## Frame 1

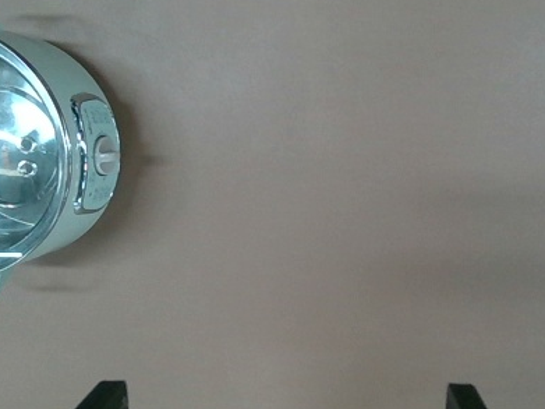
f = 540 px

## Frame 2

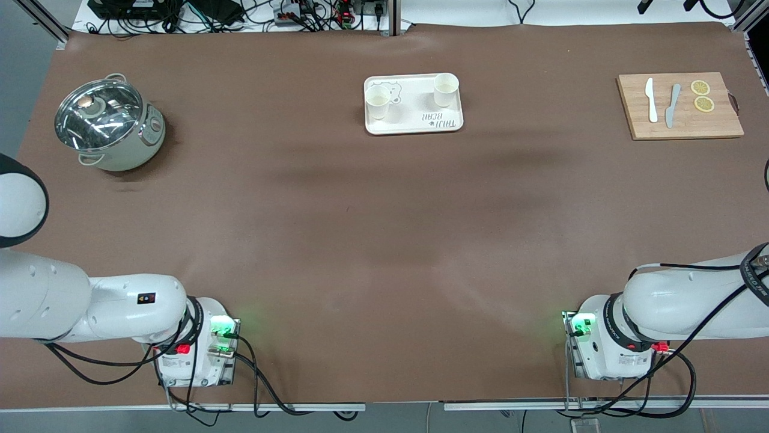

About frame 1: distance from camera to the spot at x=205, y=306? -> 67.0 centimeters
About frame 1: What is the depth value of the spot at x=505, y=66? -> 58.7 centimeters
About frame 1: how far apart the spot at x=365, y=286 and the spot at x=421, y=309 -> 7.3 centimeters
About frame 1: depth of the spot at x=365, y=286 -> 64.3 centimeters
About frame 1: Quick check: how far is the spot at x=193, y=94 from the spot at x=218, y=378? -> 34.9 centimeters
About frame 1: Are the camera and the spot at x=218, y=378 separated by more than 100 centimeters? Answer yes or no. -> no
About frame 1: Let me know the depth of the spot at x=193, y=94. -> 63.3 centimeters
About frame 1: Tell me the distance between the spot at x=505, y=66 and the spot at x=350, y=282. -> 30.6 centimeters
